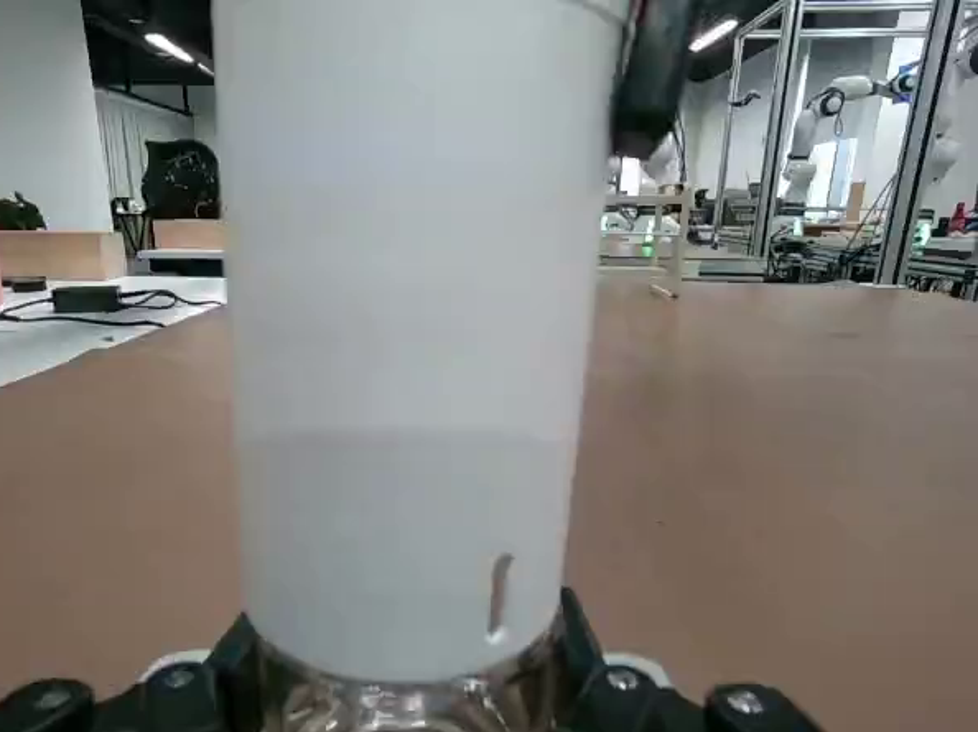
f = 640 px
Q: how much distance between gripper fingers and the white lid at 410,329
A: The gap between the jaw tips and the white lid at 410,329 is about 3.6 inches.
